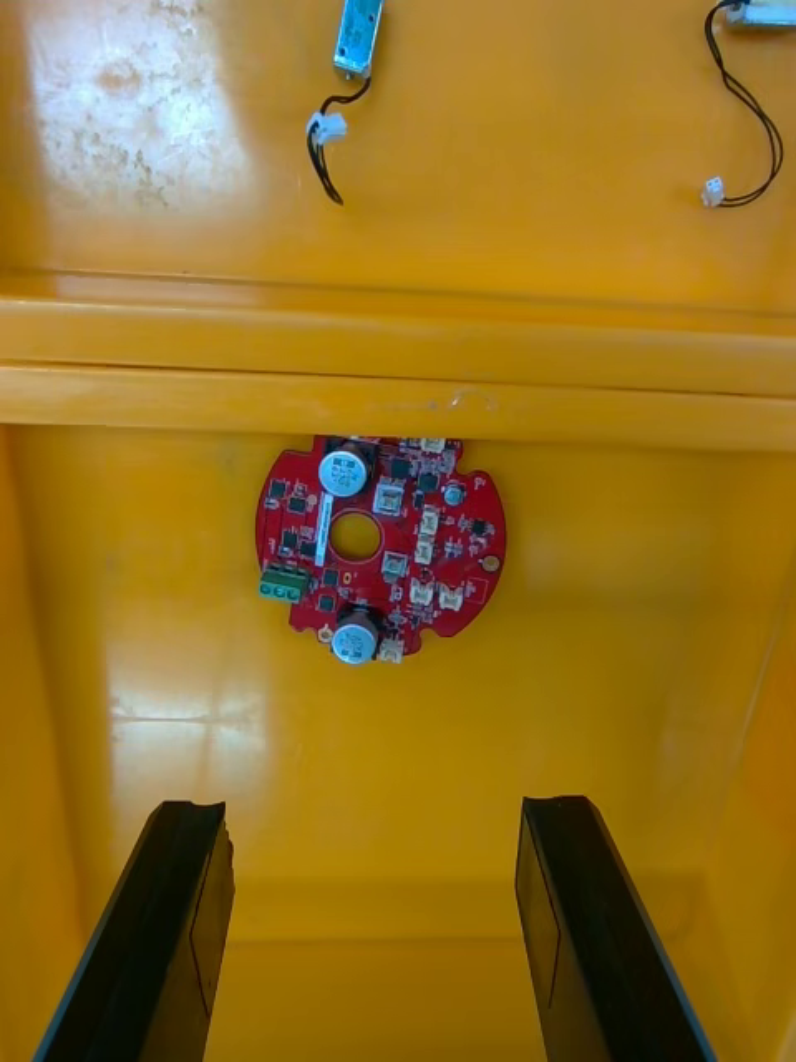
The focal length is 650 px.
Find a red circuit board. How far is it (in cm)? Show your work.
Position in the image: (465, 555)
Edge pixels: (257, 546), (504, 551)
Span in the image = √((504 - 257)² + (551 - 546)²) = 247 px
Real span ≈ 9.1 cm
Depth = focal length · real span / span in the image = 650 · 9.1 / 247 = 23.9 cm
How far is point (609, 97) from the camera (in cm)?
20.2
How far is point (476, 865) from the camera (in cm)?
30.9
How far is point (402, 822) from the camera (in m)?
0.297
